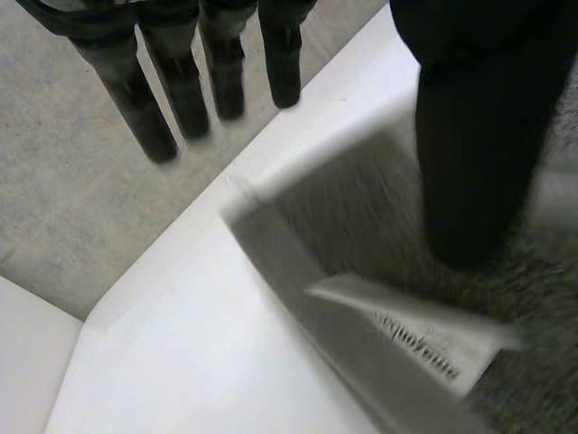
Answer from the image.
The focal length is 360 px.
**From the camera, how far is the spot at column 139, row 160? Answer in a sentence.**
I'd say 51.6 cm.

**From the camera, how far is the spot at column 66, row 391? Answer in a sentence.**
I'd say 37.8 cm.

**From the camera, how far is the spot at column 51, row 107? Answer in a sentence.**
I'd say 46.1 cm.

